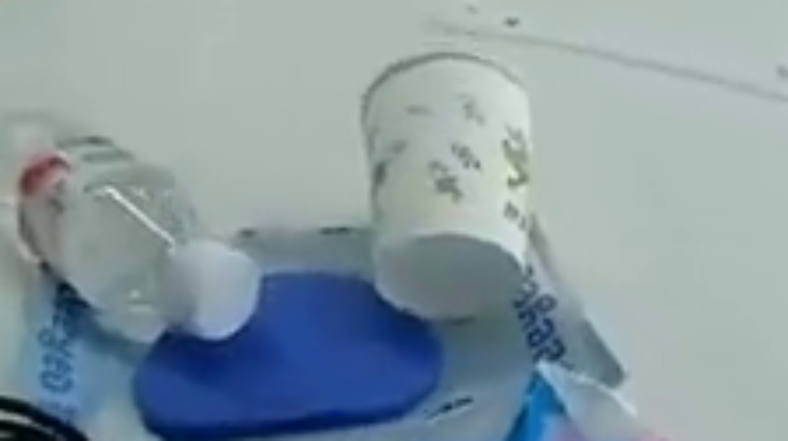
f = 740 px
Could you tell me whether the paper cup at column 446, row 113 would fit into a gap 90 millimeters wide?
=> yes
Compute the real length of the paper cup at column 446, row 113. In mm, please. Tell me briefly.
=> 101 millimeters end to end.
